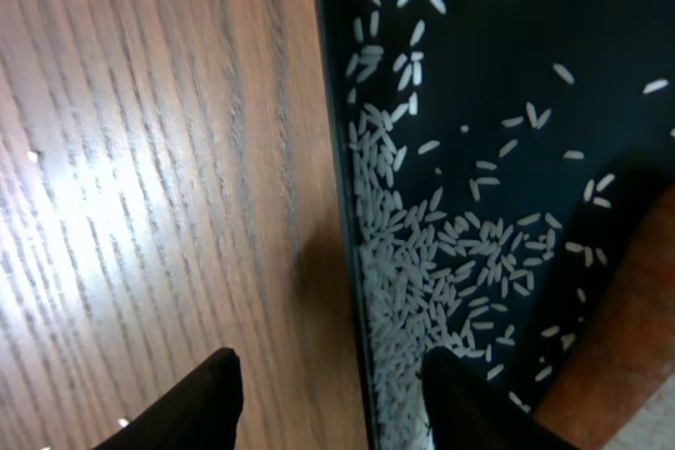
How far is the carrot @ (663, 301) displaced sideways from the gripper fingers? 0.104 m to the right or so.
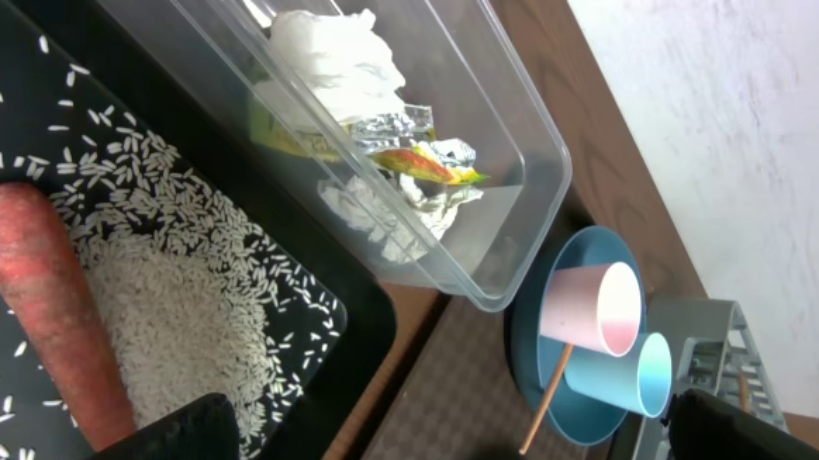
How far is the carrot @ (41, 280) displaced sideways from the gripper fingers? 0.156 m to the left or so.
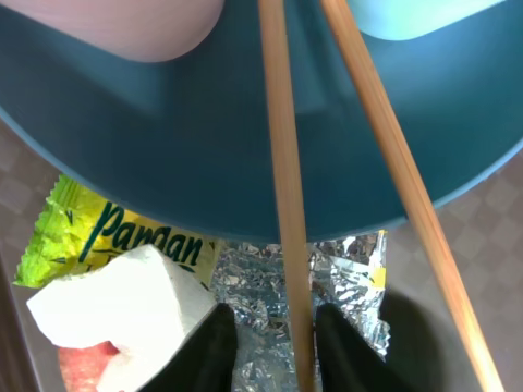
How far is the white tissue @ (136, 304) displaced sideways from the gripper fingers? 0.045 m to the left or so.
